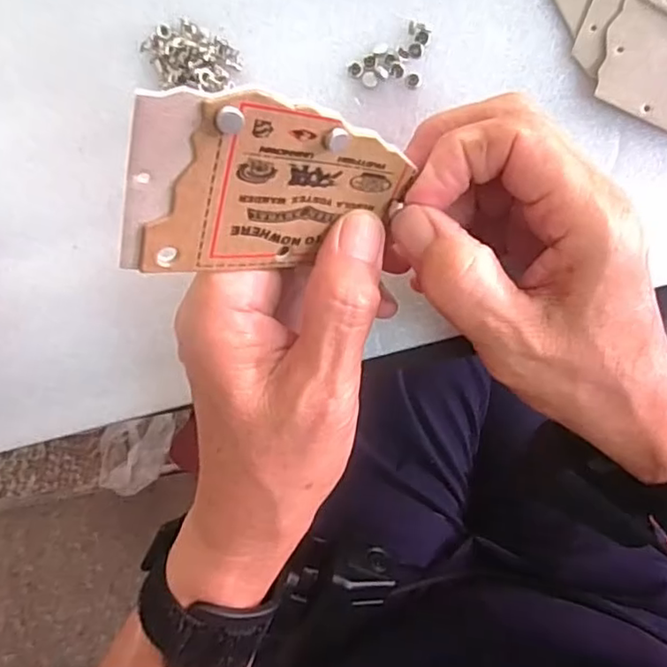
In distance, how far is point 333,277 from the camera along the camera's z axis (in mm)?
184

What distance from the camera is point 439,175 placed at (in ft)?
0.607

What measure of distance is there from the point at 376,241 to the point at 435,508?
272mm

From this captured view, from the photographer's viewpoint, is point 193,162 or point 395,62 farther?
point 395,62

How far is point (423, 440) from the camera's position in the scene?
412 millimetres

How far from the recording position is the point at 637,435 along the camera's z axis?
0.193m

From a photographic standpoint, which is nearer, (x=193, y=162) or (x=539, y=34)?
(x=193, y=162)

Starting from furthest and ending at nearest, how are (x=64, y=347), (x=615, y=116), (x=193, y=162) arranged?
(x=64, y=347)
(x=615, y=116)
(x=193, y=162)

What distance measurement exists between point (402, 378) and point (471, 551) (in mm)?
130

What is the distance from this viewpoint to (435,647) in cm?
35.7

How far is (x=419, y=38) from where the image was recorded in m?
0.254

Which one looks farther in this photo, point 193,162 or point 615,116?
point 615,116

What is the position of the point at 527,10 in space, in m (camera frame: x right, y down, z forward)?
(0.085, -0.140, 0.248)

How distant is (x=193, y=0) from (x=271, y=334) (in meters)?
0.177

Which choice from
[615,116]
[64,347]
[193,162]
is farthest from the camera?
[64,347]

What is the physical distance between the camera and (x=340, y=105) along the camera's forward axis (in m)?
0.263

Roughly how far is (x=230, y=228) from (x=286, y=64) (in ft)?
0.413

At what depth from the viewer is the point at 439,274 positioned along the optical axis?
0.178 m

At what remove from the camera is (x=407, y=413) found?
41.0cm

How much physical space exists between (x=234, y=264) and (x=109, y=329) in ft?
0.375

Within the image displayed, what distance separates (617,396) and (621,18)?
0.162 metres

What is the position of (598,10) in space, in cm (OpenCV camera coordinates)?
(11.3, -13.7, 23.7)

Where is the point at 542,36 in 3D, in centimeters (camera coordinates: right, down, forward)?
(9.1, -12.8, 24.5)
